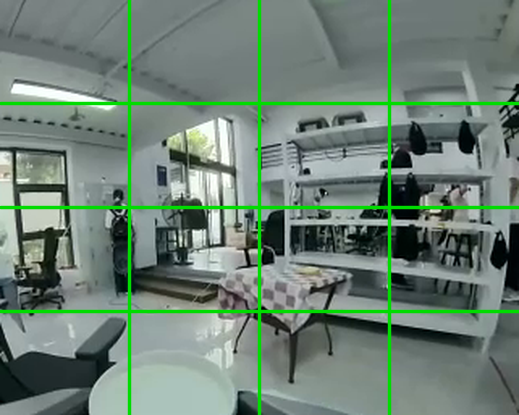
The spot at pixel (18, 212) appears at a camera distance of 2.7 m.
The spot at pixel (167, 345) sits 1.7 m from the camera.
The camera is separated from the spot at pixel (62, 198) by 3.4 m.
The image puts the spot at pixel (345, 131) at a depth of 2.5 m.
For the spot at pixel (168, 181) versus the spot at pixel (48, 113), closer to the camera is the spot at pixel (48, 113).
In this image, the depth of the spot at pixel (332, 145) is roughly 3.0 m.
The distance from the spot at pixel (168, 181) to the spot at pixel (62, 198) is 2.4 m.
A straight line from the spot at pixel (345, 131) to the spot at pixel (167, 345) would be 2.6 m long.
